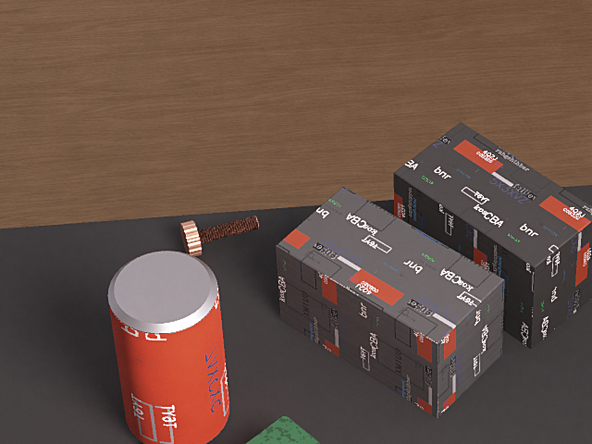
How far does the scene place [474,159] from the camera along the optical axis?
5.082 ft

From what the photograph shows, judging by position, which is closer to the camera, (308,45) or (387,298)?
(387,298)

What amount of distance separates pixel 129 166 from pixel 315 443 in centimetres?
154.7

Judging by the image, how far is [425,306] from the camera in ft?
4.830

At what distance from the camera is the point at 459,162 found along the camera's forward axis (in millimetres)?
1548

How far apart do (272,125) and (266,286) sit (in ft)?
4.693

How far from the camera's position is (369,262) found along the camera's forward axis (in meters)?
1.499

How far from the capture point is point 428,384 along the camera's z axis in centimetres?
148.7

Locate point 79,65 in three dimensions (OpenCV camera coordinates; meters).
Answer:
(-0.281, -0.203, 3.100)

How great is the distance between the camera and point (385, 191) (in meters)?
2.923

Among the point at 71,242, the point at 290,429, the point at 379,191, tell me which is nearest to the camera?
the point at 290,429

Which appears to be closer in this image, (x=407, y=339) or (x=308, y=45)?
(x=407, y=339)

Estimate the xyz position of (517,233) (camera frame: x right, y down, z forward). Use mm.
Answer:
(139, 7, 1503)

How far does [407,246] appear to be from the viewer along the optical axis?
1.507 metres

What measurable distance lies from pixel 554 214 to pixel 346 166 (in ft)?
4.746

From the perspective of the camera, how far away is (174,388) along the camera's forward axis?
1445 millimetres

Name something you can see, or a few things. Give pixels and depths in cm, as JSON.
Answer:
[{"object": "box", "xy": [390, 301], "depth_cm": 147.7}]

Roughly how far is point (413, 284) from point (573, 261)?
0.110 metres
